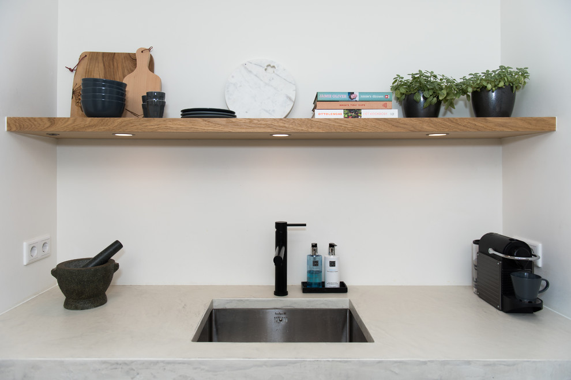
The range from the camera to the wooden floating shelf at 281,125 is 141.6 cm.
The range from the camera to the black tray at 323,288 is 159.8 cm.
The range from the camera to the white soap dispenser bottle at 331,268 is 159.9 cm.
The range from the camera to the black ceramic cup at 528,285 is 134.8 cm.
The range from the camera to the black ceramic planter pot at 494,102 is 149.1 cm.
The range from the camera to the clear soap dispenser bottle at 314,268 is 161.7 cm.
